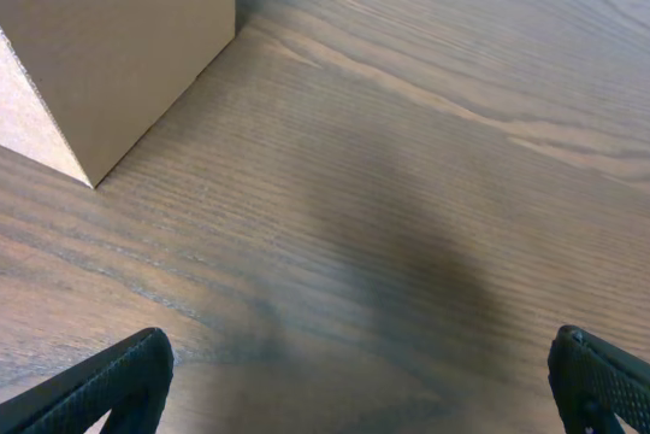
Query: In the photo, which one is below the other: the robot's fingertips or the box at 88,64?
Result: The robot's fingertips.
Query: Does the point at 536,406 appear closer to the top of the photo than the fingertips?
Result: No.
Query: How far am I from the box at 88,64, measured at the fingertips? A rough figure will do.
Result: About 6 inches.
